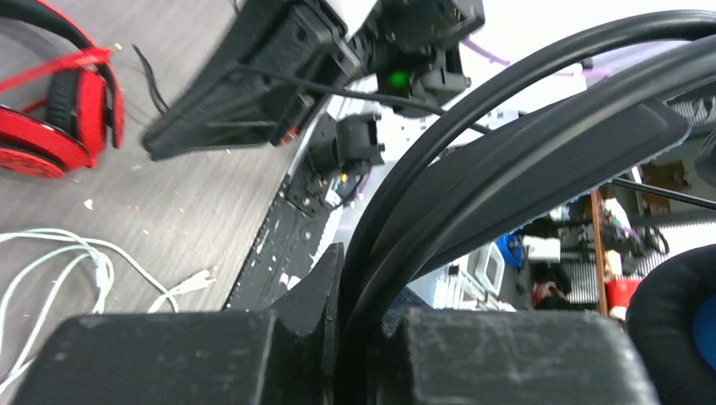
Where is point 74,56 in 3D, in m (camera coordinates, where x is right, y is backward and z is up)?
(-0.270, -0.344, 0.141)

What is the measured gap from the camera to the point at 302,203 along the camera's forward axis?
1.974ft

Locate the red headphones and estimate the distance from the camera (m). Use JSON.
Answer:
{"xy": [51, 110], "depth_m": 0.320}

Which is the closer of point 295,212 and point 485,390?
point 485,390

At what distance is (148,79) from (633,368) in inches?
21.41

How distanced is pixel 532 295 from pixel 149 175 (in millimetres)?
3487

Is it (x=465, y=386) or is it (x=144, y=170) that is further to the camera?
(x=144, y=170)

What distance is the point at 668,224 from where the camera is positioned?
8.700ft

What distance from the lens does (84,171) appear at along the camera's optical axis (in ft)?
1.28

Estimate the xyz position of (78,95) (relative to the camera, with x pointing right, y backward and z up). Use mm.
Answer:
(-254, -328, 99)

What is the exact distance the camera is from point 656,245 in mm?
2657

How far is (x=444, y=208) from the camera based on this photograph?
0.238ft

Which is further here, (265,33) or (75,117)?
(75,117)

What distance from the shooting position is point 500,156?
0.228 feet

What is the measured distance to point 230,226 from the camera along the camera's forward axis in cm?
50.4

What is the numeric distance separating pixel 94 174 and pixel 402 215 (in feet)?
1.40

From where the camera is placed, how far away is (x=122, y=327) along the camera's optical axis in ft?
0.11

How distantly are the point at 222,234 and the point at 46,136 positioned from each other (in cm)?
22.8
